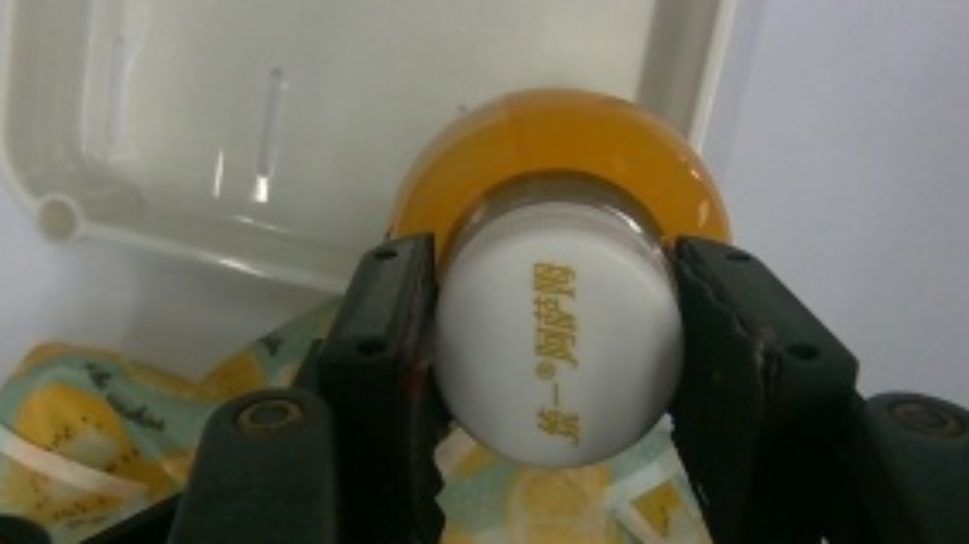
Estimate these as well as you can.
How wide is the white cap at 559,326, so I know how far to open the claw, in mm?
about 30 mm
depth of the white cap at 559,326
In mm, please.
about 91 mm
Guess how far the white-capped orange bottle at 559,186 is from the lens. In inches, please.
about 4.3 in
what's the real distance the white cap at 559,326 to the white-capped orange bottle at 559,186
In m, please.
about 0.026 m
